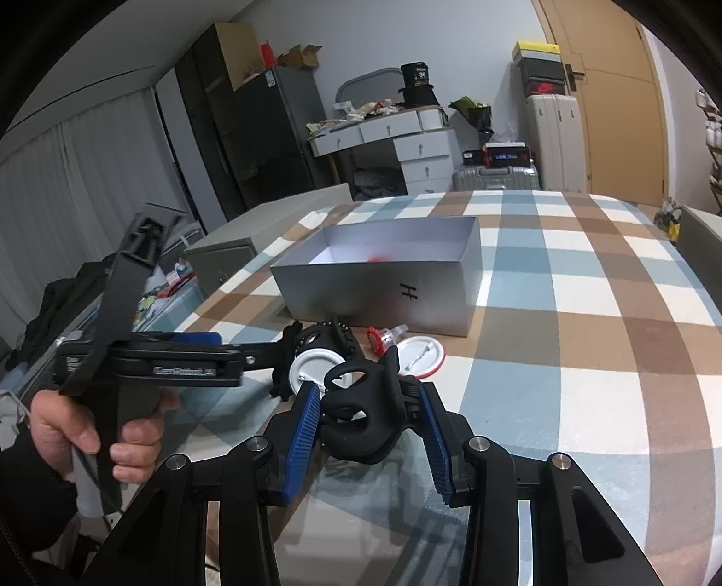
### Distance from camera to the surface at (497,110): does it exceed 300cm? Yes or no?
No.

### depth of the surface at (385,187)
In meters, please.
It's roughly 1.990m from the lens.

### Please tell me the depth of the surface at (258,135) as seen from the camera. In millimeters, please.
The surface at (258,135) sits about 1948mm away.

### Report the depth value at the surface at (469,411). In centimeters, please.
Somewhere near 14.9cm.

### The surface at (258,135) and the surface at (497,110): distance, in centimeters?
That's roughly 182.3cm.

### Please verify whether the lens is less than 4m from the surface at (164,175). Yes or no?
Yes.

